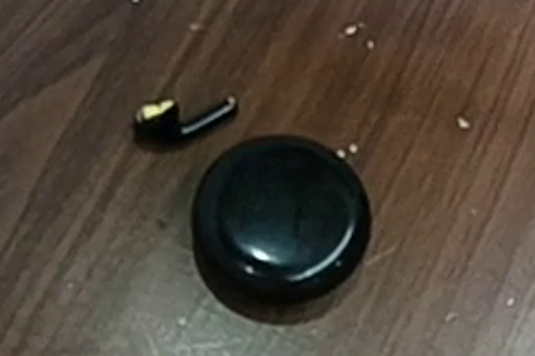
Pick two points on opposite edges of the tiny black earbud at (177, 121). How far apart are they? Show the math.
Real size ≈ 2.9 cm
Edges: (133, 123), (227, 120)
Size in the image = √((227 - 133)² + (123 - 120)²) = 94 px
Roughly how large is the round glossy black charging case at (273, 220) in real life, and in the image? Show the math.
Real size ≈ 4.8 cm
Edges: (193, 220), (370, 220)
Size in the image = 370 - 193 = 177 px
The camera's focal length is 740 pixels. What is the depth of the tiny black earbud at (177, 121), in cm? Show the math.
Distance from the camera = focal length · real size / size in the image = 740 · 2.9 / 94 = 22.8 cm
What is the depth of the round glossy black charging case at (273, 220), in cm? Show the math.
Distance from the camera = focal length · real size / size in the image = 740 · 4.8 / 177 = 20.1 cm
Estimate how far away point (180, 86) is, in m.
0.233
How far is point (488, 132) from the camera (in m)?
0.235
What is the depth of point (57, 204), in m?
0.209
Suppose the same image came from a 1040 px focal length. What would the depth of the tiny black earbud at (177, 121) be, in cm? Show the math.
Distance from the camera = focal length · real size / size in the image = 1040 · 2.9 / 94 = 32.1 cm
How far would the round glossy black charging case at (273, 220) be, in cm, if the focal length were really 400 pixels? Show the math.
Distance from the camera = focal length · real size / size in the image = 400 · 4.8 / 177 = 10.8 cm
